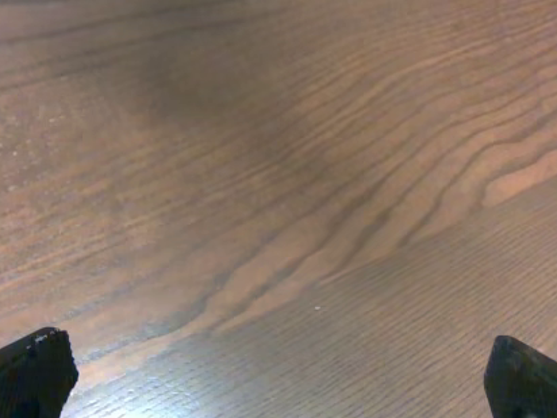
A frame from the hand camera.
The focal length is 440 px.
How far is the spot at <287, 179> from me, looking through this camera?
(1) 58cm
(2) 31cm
2
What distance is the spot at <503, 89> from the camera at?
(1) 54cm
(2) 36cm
2
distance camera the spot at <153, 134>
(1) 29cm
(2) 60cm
1
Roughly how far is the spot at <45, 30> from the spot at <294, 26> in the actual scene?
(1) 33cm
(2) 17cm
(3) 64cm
2
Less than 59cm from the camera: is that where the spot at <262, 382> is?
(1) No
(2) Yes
2
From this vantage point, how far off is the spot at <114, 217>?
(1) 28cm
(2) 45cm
1
